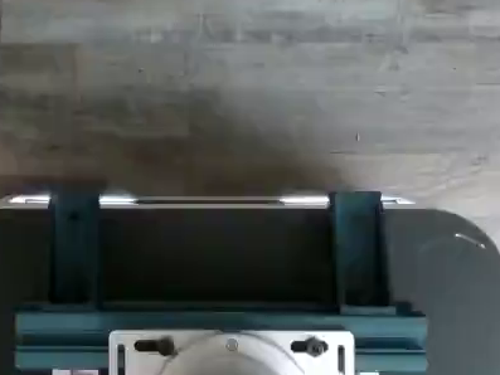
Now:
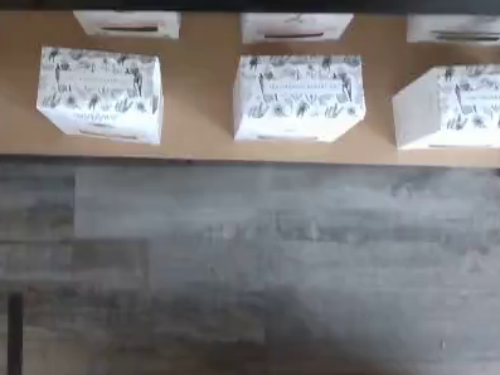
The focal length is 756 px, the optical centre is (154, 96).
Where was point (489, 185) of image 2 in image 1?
out of view
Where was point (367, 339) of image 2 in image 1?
[286, 134]
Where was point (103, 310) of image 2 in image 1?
[33, 111]
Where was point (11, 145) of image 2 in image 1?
out of view
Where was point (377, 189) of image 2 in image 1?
out of view
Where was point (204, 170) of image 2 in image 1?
out of view
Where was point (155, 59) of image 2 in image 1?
out of view
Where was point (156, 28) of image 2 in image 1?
out of view
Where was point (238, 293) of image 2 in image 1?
[164, 94]
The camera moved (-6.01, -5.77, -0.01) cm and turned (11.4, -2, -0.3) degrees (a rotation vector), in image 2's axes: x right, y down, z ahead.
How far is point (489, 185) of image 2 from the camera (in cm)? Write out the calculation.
In image 1: out of view, so can't triangulate
Depth by eye ≈ 98.0 cm
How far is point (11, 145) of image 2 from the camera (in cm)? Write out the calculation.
In image 1: out of view, so can't triangulate
Depth by eye ≈ 96.1 cm
